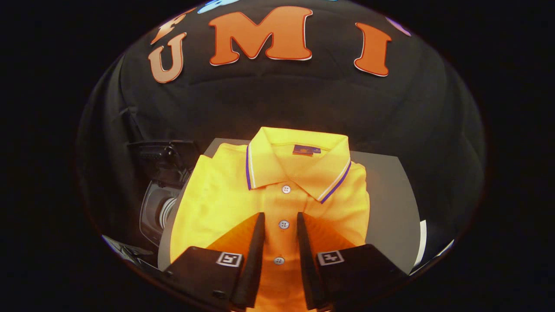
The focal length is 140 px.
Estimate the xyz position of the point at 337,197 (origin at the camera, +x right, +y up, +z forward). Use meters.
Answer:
(0.068, -0.050, 0.159)

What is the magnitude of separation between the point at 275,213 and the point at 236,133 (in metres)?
0.652

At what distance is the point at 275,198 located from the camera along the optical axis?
15.5 centimetres

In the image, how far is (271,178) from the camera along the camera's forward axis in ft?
0.565

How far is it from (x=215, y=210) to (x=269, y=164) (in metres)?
0.096

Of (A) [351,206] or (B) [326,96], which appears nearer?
(A) [351,206]

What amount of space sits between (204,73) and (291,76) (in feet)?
1.225

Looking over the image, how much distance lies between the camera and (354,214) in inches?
5.44

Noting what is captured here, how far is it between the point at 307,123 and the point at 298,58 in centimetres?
33.5

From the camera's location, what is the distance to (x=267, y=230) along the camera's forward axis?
125 millimetres

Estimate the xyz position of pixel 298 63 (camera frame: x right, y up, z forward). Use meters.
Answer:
(0.062, 0.408, 0.391)

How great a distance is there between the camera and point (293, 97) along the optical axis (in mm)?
515

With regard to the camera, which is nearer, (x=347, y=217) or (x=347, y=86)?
(x=347, y=217)

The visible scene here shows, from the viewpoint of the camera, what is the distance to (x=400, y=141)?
0.601 m

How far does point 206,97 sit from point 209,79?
11.0cm

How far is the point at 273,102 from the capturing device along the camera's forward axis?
54.3 centimetres

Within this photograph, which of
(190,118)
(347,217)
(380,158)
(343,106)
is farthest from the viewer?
(190,118)

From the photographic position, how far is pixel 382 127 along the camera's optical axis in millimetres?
562

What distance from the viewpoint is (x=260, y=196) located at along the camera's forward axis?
16.0cm

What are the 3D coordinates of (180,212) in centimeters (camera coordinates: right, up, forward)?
(-12.9, -7.5, 13.7)

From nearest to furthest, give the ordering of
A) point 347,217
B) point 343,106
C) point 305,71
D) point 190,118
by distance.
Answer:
1. point 347,217
2. point 305,71
3. point 343,106
4. point 190,118

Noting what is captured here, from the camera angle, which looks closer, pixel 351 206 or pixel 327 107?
pixel 351 206

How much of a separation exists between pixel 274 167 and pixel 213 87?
0.565 m
